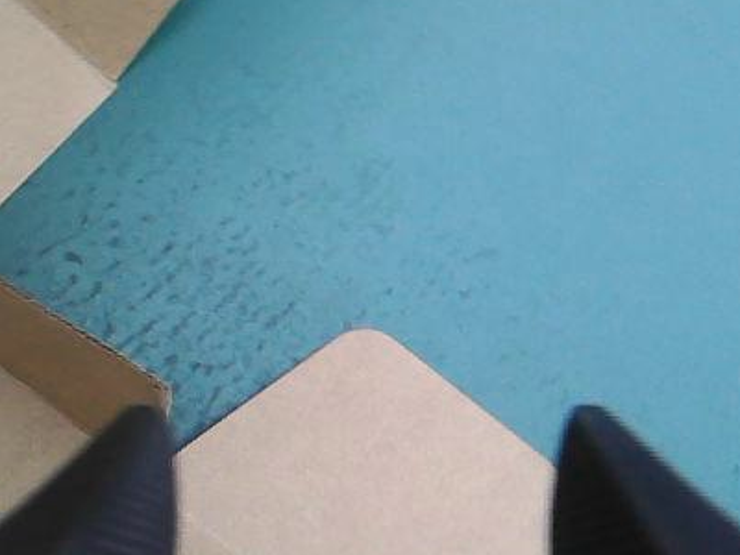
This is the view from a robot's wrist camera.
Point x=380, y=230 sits 37.4 cm from the camera.
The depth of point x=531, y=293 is 39.1 cm.
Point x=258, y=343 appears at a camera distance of 35.1 cm.
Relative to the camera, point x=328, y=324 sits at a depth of 36.1 cm.
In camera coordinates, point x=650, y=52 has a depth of 42.9 cm.
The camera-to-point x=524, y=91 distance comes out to 40.5 cm.
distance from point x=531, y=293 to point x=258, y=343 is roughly 12.0 cm
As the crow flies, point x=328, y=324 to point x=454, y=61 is 12.9 cm.
